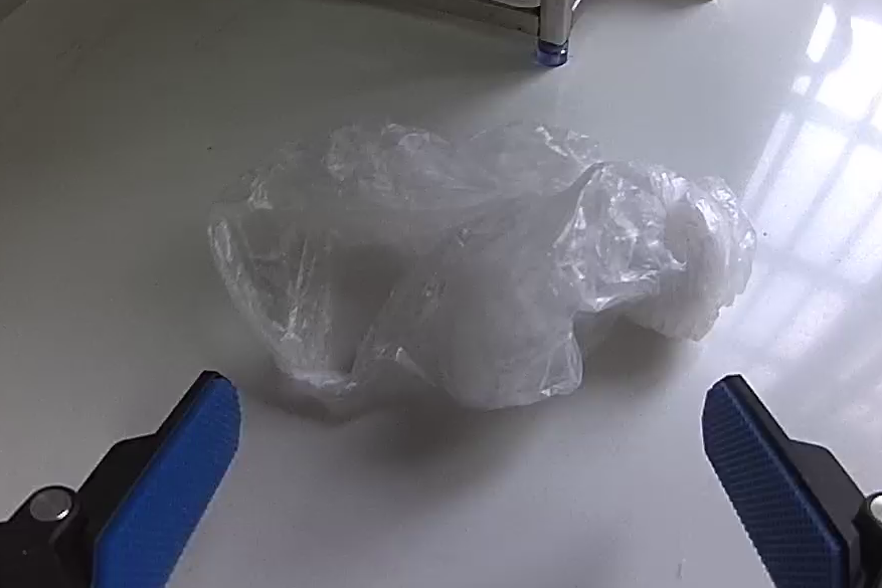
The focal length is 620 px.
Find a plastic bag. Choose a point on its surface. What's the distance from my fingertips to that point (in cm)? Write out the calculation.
Where the fingertips would meet: pixel (470, 371), depth ≈ 13.1 cm
Plastic bag: pixel (380, 255), depth ≈ 14.3 cm
Ahead = object depth − fingertip depth = 14.3 − 13.1 = 1.2 cm
Right of the fingertips ≈ -2.1 cm
Down from the fingertips ≈ -2.4 cm
Total distance = √(ahead² + right² + down²) = √(1.2² + (-2.1)² + (-2.4)²) = 3.4 cm
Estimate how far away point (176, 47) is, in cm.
24.8
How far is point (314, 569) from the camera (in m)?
0.124
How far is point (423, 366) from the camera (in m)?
0.138
